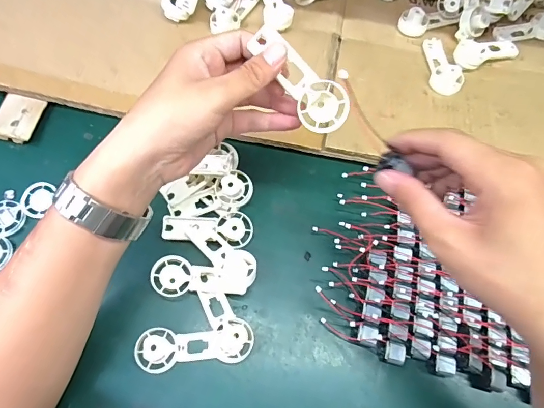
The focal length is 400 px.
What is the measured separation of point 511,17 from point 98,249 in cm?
62.1

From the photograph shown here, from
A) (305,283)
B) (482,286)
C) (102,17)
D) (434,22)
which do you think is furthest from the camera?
(434,22)

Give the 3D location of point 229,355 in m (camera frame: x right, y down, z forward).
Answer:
(-0.040, 0.143, 0.374)

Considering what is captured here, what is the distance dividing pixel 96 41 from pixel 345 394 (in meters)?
0.498

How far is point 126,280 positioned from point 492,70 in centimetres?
53.3

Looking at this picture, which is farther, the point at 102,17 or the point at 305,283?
the point at 102,17

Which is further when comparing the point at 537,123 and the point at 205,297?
the point at 537,123

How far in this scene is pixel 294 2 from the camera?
1.872 ft

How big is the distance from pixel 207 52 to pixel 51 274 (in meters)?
0.193

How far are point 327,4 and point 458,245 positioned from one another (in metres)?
0.467

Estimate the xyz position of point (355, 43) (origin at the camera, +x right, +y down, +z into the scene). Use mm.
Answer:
(116, -222, 548)

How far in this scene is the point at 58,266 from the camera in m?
0.276

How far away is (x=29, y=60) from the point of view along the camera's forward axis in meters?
0.481

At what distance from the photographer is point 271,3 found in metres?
0.544

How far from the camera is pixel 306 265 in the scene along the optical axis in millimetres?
424

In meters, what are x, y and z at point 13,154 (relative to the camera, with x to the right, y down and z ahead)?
(-0.298, -0.057, 0.458)

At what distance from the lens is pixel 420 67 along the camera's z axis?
532 millimetres

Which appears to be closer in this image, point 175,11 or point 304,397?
point 304,397

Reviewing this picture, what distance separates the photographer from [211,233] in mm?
411

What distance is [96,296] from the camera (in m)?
0.308

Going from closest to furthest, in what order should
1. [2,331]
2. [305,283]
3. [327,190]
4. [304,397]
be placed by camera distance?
1. [2,331]
2. [304,397]
3. [305,283]
4. [327,190]

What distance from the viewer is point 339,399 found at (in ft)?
1.233

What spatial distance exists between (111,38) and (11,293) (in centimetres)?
35.9
